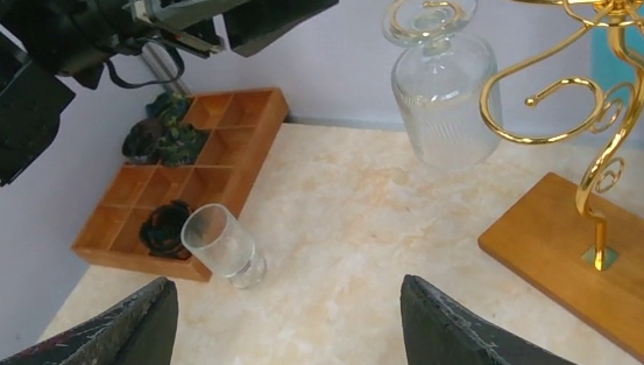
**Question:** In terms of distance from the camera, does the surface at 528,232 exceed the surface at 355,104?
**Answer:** No

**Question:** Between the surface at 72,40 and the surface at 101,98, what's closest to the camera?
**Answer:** The closer one is the surface at 72,40.

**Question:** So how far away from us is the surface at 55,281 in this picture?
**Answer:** Roughly 31.9 in.

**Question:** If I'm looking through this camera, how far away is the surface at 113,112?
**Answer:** It's 34.7 in away.

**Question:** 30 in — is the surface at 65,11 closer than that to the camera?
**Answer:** Yes

